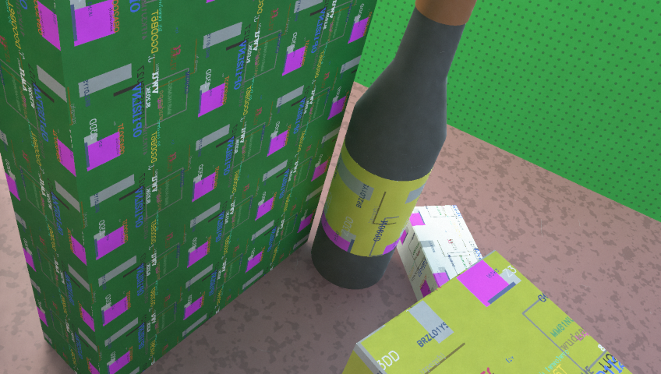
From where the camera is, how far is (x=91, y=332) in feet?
0.96

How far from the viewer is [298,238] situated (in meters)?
0.44

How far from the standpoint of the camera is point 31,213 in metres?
0.27

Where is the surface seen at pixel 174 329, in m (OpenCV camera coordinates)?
(-0.096, 0.087, 0.360)

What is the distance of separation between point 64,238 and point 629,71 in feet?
1.72

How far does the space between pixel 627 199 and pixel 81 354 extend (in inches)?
22.30

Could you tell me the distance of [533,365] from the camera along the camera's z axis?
187mm

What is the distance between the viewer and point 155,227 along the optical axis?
27.7 centimetres

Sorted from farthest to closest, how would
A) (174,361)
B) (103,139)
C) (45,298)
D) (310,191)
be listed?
(310,191), (174,361), (45,298), (103,139)

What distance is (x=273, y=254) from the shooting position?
420mm

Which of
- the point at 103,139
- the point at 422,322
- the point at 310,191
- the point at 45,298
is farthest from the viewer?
the point at 310,191

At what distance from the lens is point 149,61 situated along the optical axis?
21.0 centimetres

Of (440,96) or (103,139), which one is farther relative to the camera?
(440,96)

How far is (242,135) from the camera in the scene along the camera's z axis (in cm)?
29.0

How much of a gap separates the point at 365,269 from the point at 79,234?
0.23 m

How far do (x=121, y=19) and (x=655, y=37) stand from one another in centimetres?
51.1

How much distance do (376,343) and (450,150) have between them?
426 mm

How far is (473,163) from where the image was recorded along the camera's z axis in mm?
578

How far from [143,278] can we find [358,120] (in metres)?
0.15

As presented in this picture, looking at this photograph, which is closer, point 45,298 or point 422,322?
point 422,322

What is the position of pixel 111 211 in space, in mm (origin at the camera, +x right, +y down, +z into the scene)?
(-91, 10, 243)

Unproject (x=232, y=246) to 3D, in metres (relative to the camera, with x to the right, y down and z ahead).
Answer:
(-0.059, 0.036, 0.357)

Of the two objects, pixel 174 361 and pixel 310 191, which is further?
pixel 310 191
